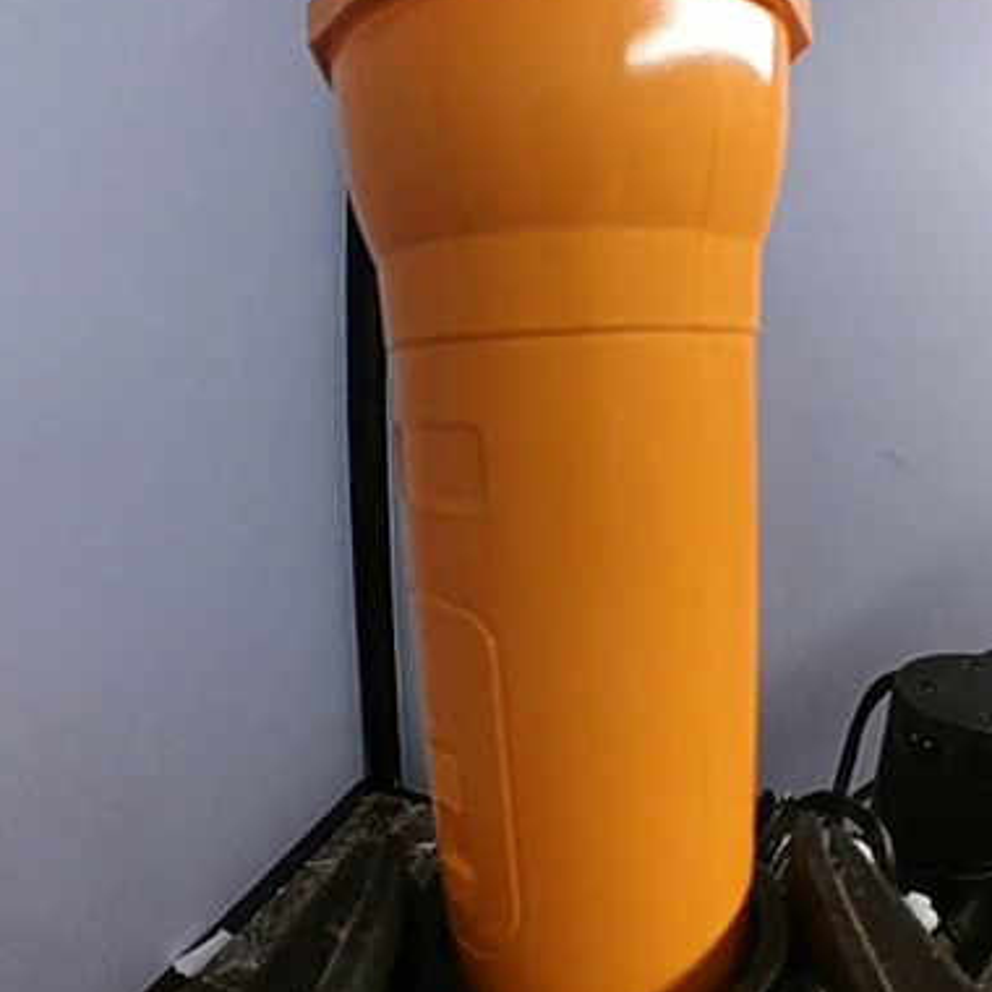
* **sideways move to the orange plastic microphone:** 0.004 m left
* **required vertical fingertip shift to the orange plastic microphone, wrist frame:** 0.087 m up
